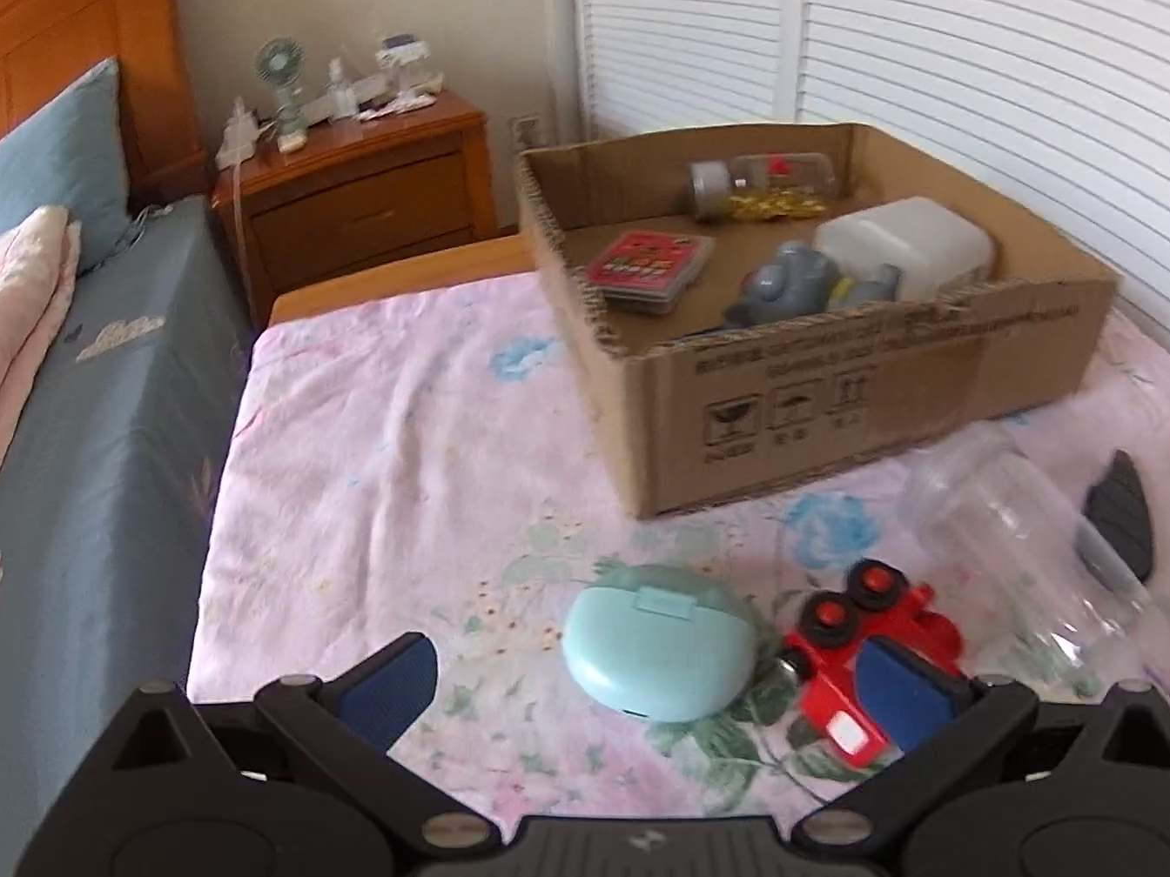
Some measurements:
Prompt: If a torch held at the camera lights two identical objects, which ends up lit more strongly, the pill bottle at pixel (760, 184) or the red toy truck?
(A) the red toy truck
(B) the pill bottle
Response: A

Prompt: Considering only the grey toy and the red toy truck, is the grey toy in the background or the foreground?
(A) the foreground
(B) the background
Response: B

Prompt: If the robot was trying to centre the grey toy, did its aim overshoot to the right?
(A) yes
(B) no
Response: B

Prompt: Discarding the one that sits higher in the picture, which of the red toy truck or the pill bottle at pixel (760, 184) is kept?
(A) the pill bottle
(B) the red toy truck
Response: B

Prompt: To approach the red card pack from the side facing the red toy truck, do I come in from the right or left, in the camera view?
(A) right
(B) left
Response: A

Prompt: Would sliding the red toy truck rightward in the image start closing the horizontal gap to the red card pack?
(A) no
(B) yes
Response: A

